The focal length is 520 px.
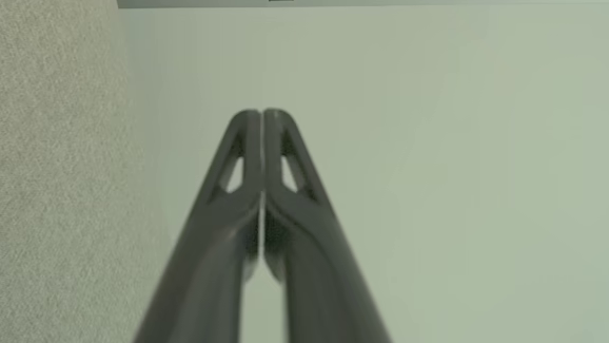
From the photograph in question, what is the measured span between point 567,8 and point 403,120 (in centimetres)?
28.1

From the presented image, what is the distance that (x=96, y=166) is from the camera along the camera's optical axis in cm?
33.6

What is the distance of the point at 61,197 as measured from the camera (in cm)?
28.9

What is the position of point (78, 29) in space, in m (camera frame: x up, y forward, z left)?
(0.090, 0.303, 0.141)

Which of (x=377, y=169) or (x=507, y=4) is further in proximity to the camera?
(x=377, y=169)

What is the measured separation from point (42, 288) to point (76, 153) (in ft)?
0.268

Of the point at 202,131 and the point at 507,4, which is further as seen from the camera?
the point at 202,131

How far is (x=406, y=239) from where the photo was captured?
1.036m

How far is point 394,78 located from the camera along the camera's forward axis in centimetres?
79.4

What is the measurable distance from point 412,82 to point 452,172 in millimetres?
207

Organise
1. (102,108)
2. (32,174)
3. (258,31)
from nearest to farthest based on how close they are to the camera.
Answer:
(32,174)
(102,108)
(258,31)

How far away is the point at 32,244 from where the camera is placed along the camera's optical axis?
0.259 m

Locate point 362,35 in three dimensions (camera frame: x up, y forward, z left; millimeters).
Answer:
(200, 740, -90)

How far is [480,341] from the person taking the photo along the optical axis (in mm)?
1291

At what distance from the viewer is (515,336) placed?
4.204ft

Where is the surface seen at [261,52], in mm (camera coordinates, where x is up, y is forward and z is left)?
(179, 747, 58)

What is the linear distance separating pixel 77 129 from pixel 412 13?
0.548m

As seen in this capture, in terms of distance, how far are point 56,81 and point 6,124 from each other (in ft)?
0.182

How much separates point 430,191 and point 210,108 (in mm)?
424

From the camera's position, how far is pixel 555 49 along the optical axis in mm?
773

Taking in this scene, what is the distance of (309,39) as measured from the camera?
2.421 feet

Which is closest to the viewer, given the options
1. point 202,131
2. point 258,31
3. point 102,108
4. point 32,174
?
point 32,174

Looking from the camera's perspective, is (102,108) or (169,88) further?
(169,88)
